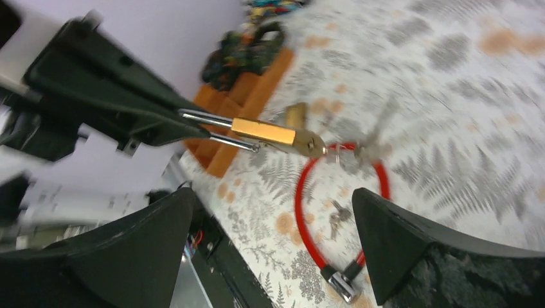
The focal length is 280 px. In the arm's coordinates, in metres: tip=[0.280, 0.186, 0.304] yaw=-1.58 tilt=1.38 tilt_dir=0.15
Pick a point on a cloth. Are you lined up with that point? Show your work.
Cloth: pixel (445, 54)
Spot straight below the gripper: (426, 247)
Error right in the picture ~ 0.089 m
Error up in the picture ~ 0.274 m
Picture right, in the arm's axes = (cos(yaw), sin(yaw)) = (cos(-1.58), sin(-1.58)) = (-0.009, -1.000)
Picture up, in the arm's axes = (-sin(yaw), cos(yaw)) = (1.000, -0.009)
Move = error right * picture right + error up * picture up = 0.089 * (-0.009, -1.000) + 0.274 * (1.000, -0.009) = (0.273, -0.091) m
Goal = tip + move = (0.280, 0.186) + (0.273, -0.091) = (0.553, 0.095) m
Distance to move = sqrt(0.273**2 + (-0.091)**2) = 0.288 m
Lined up (within 0.02 m)? 0.288 >= 0.02, so no
